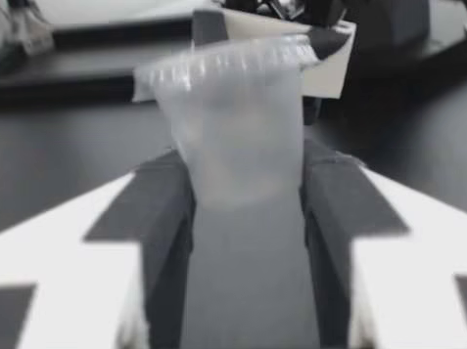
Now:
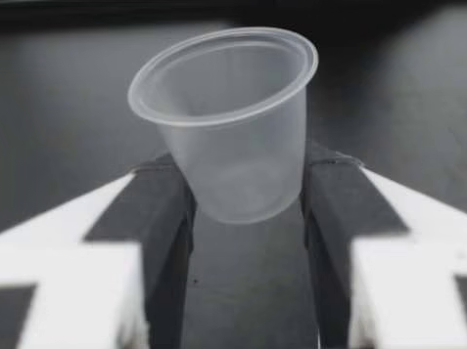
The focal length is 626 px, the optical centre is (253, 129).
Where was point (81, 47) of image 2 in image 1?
[126, 120]
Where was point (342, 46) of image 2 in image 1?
[377, 114]
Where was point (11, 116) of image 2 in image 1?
[58, 185]
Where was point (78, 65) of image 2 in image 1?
[123, 137]
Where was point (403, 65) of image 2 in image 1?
[439, 131]
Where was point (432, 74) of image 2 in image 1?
out of view
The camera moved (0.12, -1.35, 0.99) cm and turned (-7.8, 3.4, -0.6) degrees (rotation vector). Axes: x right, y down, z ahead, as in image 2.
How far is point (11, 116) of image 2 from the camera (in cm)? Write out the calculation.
Same point in image 1: (58, 185)
Lens distortion: small
With the camera's turn undone = (58, 185) rotated by (7.8, -3.4, 0.6) degrees = (17, 98)
Disparity in y = 98 - 116 = -18 px
Pixels from centre = 98 - 129 = -31 px
Depth = (focal length * move down - pixels from centre * move ahead) / disparity = (626 * (-1.35) - (-31) * 0.99) / (-18) = (-845.1 - (-30.69)) / (-18) = -814.41 / (-18) = 45.2 cm
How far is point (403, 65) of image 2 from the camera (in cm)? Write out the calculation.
Same point in image 1: (439, 131)
Lens distortion: small
With the camera's turn undone = (439, 131) rotated by (7.8, -3.4, 0.6) degrees = (401, 48)
Disparity in y = 48 - 65 = -17 px
Pixels from centre = 48 - 129 = -81 px
Depth = (focal length * move down - pixels from centre * move ahead) / disparity = (626 * (-1.35) - (-81) * 0.99) / (-17) = (-845.1 - (-80.19)) / (-17) = -764.91 / (-17) = 45.0 cm
